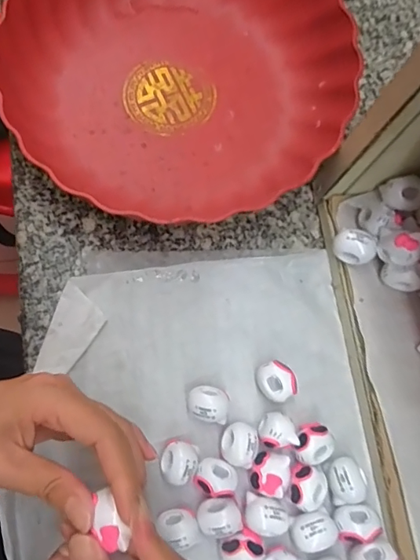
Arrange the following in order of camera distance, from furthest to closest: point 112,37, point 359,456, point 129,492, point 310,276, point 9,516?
1. point 112,37
2. point 310,276
3. point 359,456
4. point 9,516
5. point 129,492

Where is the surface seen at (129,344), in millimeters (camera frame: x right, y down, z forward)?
(-55, 44, 304)

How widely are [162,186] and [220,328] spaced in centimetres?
11.3

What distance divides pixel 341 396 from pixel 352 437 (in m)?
0.026

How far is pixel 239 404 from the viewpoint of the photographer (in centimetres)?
30.2

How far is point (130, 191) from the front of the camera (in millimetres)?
338

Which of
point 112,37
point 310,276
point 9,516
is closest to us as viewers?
point 9,516

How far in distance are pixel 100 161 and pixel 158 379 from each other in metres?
0.167

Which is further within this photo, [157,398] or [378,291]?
[378,291]

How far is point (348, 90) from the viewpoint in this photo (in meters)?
0.335

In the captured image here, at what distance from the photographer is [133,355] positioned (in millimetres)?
302

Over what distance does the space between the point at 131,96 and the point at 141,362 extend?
204 millimetres

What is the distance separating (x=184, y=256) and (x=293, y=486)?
16.1 cm

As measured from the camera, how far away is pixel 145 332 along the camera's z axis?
308 millimetres

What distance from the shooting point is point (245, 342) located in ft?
1.037

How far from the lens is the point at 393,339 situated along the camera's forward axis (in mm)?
318

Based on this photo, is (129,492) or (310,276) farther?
(310,276)

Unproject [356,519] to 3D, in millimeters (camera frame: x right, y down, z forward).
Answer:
(83, 140, 281)

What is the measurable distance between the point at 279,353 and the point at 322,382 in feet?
0.109

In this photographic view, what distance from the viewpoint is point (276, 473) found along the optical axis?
276 millimetres

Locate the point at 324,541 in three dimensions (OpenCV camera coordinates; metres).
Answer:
(0.064, 0.152, 0.275)

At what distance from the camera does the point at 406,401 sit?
307 mm

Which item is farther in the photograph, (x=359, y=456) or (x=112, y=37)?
(x=112, y=37)
